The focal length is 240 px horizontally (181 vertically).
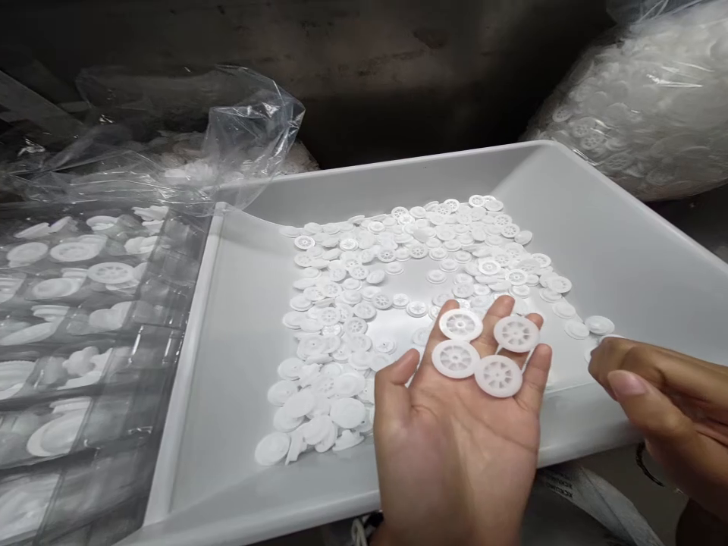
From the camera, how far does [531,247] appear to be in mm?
313

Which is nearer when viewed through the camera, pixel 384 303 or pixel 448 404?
pixel 448 404

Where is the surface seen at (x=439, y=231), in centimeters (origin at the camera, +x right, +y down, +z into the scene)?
(11.3, -8.4, 35.1)

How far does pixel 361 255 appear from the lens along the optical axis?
35.1 cm

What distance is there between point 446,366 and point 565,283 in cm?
24.6

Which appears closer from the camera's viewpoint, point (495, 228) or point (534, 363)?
point (534, 363)

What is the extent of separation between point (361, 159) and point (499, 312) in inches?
21.48

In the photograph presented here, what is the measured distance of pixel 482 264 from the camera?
30.4 cm

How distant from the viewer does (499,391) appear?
0.125 meters

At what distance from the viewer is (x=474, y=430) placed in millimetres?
121

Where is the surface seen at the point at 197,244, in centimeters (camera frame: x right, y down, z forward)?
(-18.0, -4.2, 30.2)

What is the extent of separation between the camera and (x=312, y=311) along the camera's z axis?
12.34 inches

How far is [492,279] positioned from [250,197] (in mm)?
303

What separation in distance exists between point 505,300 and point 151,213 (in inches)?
14.62

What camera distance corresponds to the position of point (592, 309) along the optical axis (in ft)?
0.797

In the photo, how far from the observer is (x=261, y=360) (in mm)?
258

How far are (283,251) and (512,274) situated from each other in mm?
310

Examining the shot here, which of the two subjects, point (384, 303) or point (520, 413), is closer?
point (520, 413)

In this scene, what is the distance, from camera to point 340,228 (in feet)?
1.270

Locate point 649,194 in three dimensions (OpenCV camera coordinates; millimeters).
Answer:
(401, -148, 283)

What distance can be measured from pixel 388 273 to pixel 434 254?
7.7 centimetres
